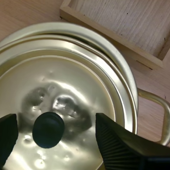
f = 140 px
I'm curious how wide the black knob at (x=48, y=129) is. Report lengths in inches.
1.1 in
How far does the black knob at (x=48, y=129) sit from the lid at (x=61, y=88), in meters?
0.041 m
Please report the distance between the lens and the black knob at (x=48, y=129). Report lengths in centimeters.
11.7 cm
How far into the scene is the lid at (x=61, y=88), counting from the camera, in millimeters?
138 mm
